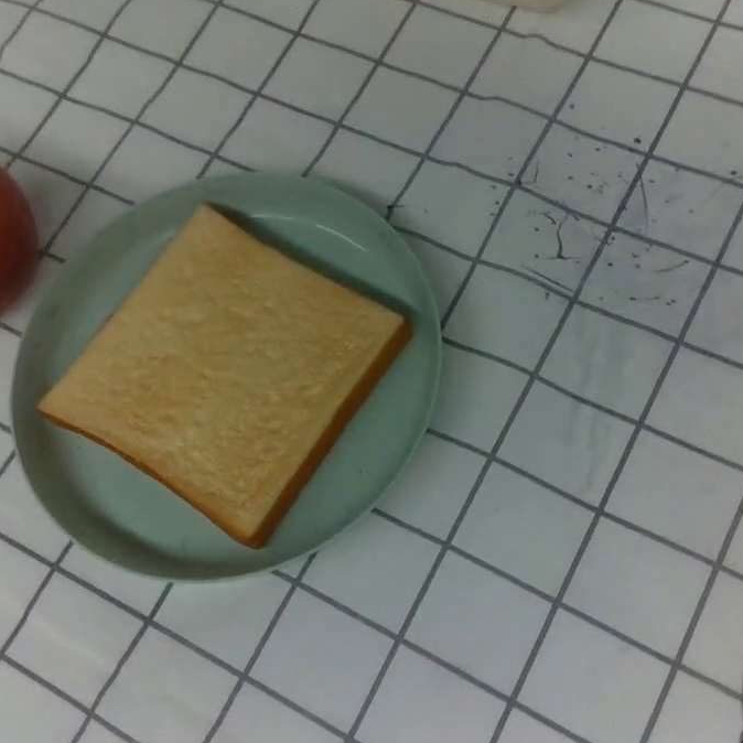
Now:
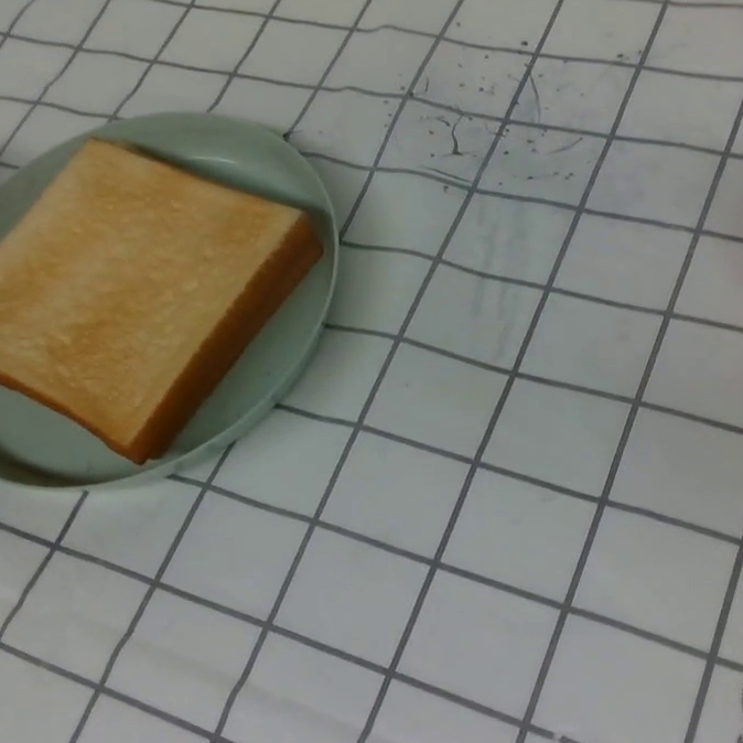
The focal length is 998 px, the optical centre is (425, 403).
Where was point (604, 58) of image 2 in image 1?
[717, 173]
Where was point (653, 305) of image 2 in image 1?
[741, 462]
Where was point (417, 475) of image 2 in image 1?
[499, 603]
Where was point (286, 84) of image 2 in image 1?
[392, 146]
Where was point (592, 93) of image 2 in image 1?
[701, 210]
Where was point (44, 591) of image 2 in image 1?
[137, 667]
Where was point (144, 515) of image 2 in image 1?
[235, 601]
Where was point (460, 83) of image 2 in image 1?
[569, 176]
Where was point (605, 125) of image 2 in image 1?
[712, 250]
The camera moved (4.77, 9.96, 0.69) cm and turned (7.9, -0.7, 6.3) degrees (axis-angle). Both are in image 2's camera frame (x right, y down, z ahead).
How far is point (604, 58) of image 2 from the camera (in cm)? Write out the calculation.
In image 1: (717, 173)
Lens distortion: small
Without the rotation = (717, 173) rotated by (-7.9, 0.7, -6.3) degrees = (704, 283)
Shift in y = 283 − 58 = 225 px
Pixels from centre = 283 − 403 = -120 px
Depth = (focal length × move down − pixels from centre × move ahead) / shift = (998 × 9.96 − (-120) × 0.69) / 225 = (9940.08 − (-82.8)) / 225 = 10022.88 / 225 = 44.5 cm
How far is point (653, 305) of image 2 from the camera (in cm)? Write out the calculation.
In image 1: (741, 462)
Lens distortion: small
Without the rotation = (741, 462) rotated by (-7.9, 0.7, -6.3) degrees = (772, 566)
Shift in y = 566 − 305 = 261 px
Pixels from centre = 566 − 403 = 163 px
Depth = (focal length × move down − pixels from centre × move ahead) / shift = (998 × 9.96 − 163 × 0.69) / 261 = (9940.08 − 112.47) / 261 = 9827.61 / 261 = 37.7 cm
